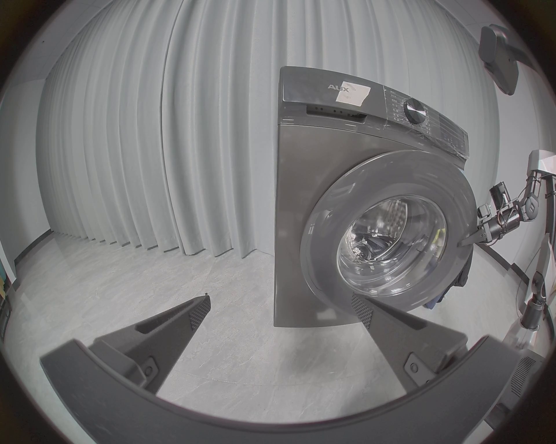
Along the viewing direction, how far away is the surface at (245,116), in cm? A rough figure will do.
68 centimetres
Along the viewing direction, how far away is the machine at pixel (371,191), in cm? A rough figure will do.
28 centimetres
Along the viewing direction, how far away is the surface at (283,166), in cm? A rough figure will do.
29 centimetres
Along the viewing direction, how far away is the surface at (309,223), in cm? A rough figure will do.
31 centimetres
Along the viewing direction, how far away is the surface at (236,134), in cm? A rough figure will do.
69 centimetres
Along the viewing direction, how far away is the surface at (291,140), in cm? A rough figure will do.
26 centimetres
